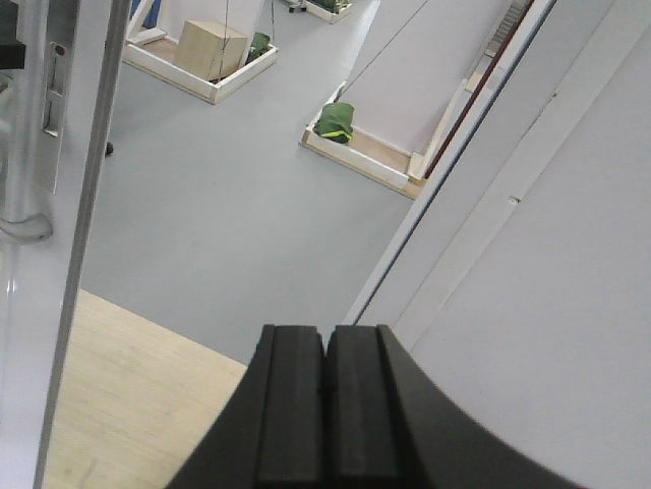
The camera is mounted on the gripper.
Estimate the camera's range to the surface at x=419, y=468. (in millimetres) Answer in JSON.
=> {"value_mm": 66}
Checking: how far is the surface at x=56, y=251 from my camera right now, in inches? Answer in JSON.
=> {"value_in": 21.5}
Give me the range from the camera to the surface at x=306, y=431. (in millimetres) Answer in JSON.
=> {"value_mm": 78}
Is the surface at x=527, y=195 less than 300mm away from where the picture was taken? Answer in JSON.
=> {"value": false}
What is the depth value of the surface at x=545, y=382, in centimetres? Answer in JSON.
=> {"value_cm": 49.3}
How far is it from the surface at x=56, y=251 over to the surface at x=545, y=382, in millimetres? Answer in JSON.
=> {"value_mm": 522}
